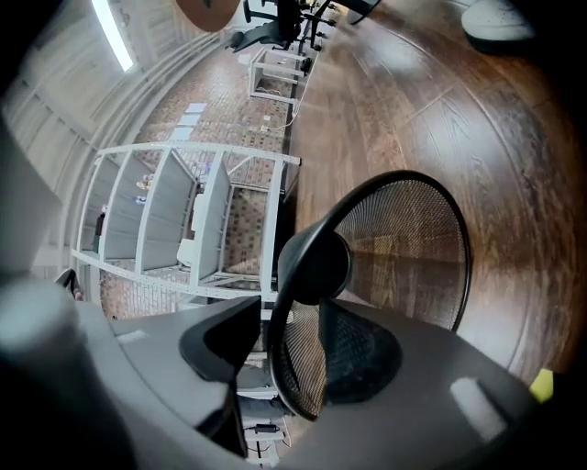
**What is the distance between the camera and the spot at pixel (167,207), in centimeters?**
87.0

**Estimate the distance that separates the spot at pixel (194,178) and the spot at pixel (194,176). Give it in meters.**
0.019

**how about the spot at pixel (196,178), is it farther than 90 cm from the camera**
yes

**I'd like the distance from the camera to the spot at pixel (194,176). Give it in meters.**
1.214

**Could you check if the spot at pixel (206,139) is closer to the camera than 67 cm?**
no

